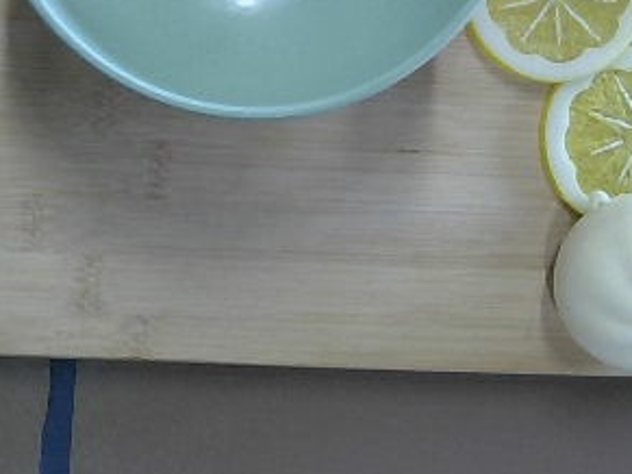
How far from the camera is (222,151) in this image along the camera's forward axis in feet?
1.067

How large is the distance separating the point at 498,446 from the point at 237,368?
95mm

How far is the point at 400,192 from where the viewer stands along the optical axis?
1.115ft

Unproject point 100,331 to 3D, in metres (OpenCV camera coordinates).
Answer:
(-0.070, 0.031, 0.324)

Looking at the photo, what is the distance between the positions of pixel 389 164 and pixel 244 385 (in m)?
0.089

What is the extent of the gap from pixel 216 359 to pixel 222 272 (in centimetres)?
2.9

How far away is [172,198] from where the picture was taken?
32.4 centimetres

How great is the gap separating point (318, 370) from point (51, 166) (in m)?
0.114

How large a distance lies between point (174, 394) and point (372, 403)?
0.068 meters

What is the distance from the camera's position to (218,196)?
0.327 meters

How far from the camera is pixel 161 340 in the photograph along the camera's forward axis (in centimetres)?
32.9

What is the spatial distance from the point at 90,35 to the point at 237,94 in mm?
41

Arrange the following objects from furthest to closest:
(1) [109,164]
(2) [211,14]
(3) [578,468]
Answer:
(3) [578,468] → (1) [109,164] → (2) [211,14]

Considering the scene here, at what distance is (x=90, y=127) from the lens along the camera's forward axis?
31.5cm

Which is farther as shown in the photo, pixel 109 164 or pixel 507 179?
pixel 507 179

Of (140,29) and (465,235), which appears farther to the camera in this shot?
(465,235)

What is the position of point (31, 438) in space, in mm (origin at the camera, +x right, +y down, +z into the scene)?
(-95, 67, 331)

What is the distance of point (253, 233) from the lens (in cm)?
33.1

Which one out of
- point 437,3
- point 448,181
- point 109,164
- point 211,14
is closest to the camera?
point 437,3

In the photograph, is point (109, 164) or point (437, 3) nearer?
point (437, 3)

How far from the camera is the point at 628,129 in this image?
352 mm

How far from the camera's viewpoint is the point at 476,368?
0.353m

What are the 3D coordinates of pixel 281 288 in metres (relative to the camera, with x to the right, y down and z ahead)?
(-0.012, 0.017, 0.335)
